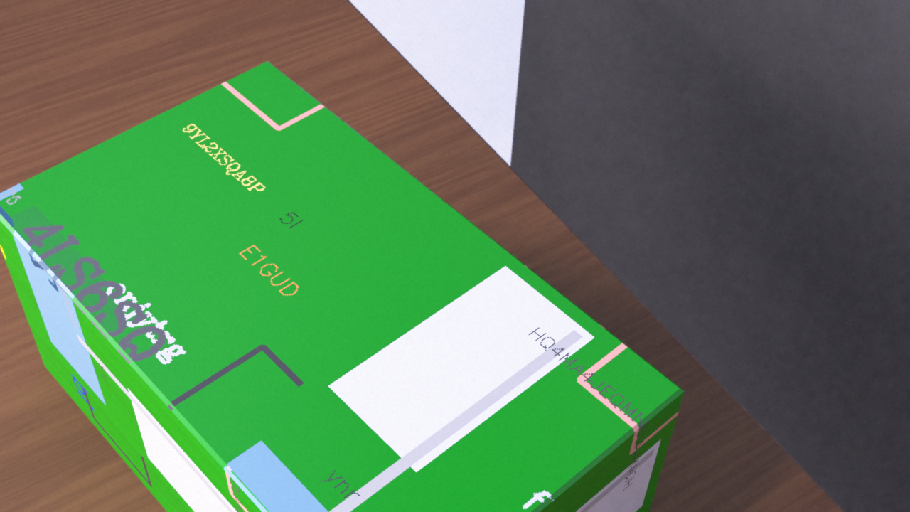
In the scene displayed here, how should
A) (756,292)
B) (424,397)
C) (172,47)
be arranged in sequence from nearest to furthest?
1. (424,397)
2. (172,47)
3. (756,292)

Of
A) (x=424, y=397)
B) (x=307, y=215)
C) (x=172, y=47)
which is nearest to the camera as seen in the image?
(x=424, y=397)

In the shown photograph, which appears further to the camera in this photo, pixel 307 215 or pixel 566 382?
pixel 307 215

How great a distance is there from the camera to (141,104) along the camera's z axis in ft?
1.253

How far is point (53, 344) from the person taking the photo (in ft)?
0.929

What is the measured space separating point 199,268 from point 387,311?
0.139 ft

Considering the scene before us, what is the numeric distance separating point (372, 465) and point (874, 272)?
593 millimetres

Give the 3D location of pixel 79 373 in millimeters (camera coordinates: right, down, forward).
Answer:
(-89, 28, 277)

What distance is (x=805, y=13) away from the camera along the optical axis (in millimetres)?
704

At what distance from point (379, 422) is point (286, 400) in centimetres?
1.9

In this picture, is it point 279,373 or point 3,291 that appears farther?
point 3,291

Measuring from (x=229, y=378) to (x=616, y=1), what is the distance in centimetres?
68.6

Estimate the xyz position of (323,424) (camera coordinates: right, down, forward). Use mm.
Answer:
(-25, 32, 224)

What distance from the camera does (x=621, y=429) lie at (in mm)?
225

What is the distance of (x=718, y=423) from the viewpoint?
0.303 m

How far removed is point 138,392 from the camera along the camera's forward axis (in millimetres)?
239

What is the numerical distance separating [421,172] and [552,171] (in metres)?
0.689

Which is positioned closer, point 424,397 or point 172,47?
point 424,397

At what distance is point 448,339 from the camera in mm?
239

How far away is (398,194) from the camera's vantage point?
0.267 metres

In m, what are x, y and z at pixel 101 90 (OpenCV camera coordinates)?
(-0.117, -0.055, 0.386)

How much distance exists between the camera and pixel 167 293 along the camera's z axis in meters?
0.245

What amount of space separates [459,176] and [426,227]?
0.105 meters
